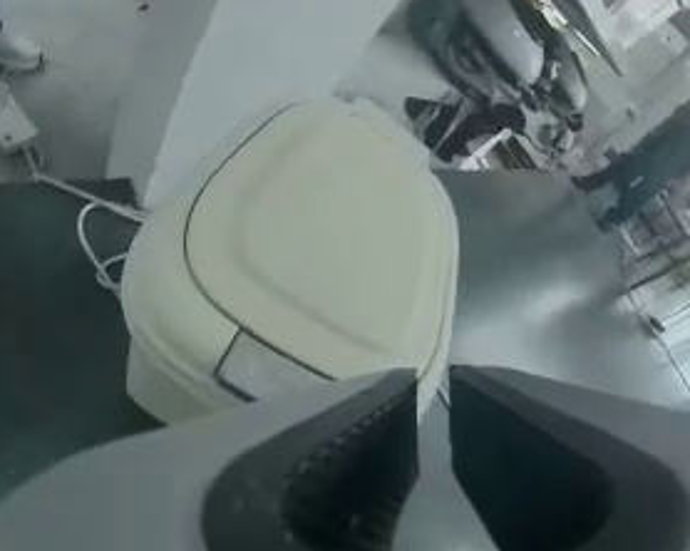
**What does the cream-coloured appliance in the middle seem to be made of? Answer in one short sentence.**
It seems to be made of plastic.

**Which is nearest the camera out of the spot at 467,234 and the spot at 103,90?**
the spot at 103,90

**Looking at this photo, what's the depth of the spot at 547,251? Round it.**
about 1.53m

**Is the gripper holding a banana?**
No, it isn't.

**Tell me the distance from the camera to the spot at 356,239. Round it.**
about 0.26m

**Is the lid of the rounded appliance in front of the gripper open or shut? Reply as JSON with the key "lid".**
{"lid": "shut"}

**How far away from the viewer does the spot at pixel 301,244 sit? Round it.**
about 0.23m

